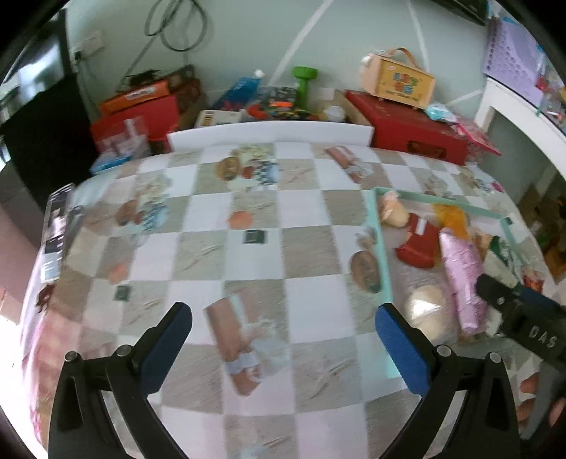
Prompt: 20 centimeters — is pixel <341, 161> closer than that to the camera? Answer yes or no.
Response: No.

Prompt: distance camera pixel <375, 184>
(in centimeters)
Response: 30.9 centimeters or so.

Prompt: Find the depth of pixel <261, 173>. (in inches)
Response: Roughly 12.3 inches from the viewpoint.

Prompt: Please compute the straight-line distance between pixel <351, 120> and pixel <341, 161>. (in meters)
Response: roughly 0.230 meters

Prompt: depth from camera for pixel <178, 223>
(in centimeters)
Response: Around 26.0 centimeters.

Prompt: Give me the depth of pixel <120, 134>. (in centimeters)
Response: Approximately 33.7 centimeters.

